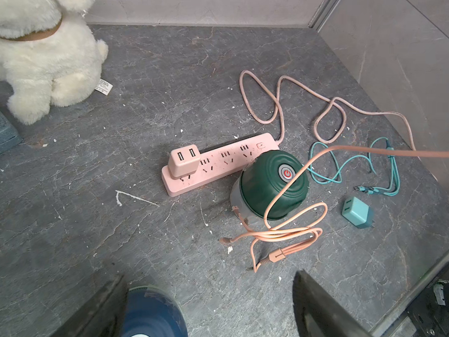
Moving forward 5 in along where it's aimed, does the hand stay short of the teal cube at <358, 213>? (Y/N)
Y

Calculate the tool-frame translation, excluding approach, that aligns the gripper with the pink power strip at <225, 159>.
right by 1.1 in, then down by 2.3 in

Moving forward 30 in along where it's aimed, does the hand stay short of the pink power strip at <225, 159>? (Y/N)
N

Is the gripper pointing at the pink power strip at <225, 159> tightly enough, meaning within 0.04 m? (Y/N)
N

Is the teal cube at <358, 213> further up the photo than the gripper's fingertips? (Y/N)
Y

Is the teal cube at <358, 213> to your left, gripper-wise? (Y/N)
N

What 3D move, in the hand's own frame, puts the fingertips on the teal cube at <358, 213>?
right by 11.1 in, then down by 6.1 in, then forward by 9.8 in

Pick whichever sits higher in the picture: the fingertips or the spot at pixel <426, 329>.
the fingertips

